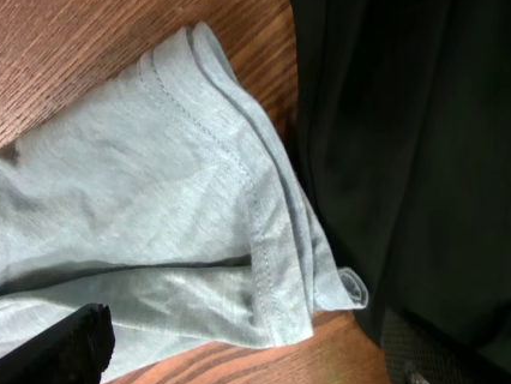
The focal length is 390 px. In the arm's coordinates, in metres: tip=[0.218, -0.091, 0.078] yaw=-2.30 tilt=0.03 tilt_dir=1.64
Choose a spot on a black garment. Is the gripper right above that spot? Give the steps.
Black garment: pixel (468, 60)
Going straight down, the gripper lands at: (251, 183)
Error right in the picture ≈ 0.082 m
Error up in the picture ≈ 0.051 m
Picture right, in the arm's axes = (cos(yaw), sin(yaw)) = (cos(-2.30), sin(-2.30)) = (-0.666, -0.746)
Picture up, in the arm's axes = (-sin(yaw), cos(yaw)) = (0.746, -0.666)
Move = error right * picture right + error up * picture up = 0.082 * (-0.666, -0.746) + 0.051 * (0.746, -0.666) = (-0.017, -0.095) m
Target = tip + move = (0.218, -0.091) + (-0.017, -0.095) = (0.201, -0.186) m
Length of the move = sqrt((-0.017)^2 + (-0.095)^2) = 0.097 m
Lined up (within 0.02 m)? 0.097 >= 0.02, so no
